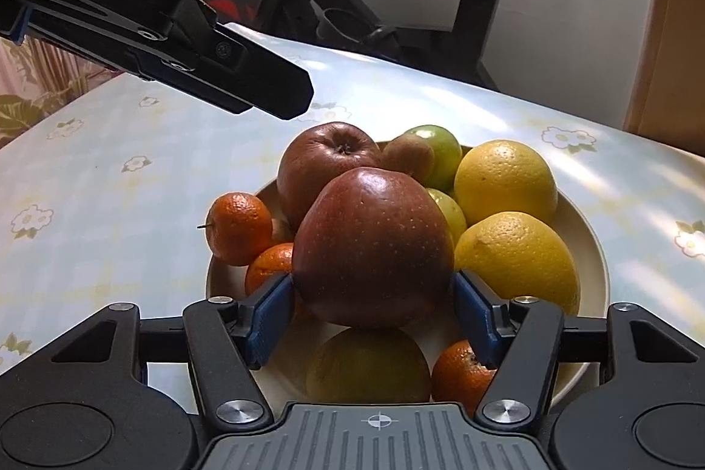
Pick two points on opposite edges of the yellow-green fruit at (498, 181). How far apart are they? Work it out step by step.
Physical span ~ 5.2 cm
Endpoints: (454, 183), (555, 180)
Apparent span = sqrt((555 - 454)**2 + (183 - 180)**2) = 101 px
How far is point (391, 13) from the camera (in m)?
1.119
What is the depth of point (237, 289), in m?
0.214
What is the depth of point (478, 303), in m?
0.107
